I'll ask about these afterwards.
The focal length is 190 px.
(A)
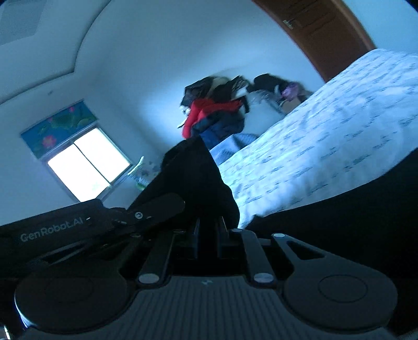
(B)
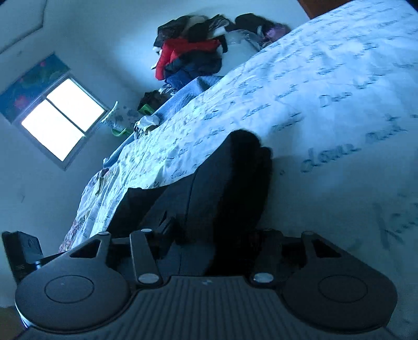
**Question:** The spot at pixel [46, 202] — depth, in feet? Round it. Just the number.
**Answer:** 5

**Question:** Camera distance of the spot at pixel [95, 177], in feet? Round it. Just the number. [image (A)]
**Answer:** 8

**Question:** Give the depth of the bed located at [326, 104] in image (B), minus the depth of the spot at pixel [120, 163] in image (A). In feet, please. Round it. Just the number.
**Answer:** -9

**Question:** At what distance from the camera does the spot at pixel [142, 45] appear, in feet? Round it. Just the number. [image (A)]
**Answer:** 7

